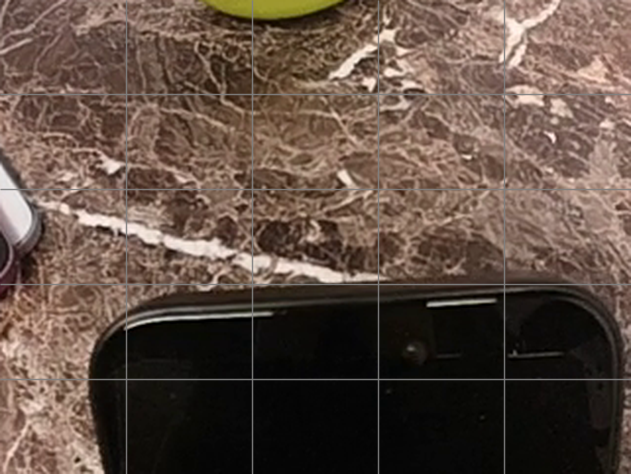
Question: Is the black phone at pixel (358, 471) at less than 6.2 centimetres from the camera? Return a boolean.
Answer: false

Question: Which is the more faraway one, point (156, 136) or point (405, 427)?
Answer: point (156, 136)

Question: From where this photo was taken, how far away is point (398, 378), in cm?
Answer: around 8.6 centimetres

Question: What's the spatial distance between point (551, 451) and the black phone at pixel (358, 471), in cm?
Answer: around 2.6 centimetres

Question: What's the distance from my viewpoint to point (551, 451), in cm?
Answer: around 8.4 centimetres

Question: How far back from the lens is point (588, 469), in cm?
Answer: around 8.4 centimetres

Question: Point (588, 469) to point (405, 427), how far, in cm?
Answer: around 2.7 centimetres

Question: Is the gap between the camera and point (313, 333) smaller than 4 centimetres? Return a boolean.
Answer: false

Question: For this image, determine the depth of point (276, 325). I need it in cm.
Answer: around 8.6 centimetres

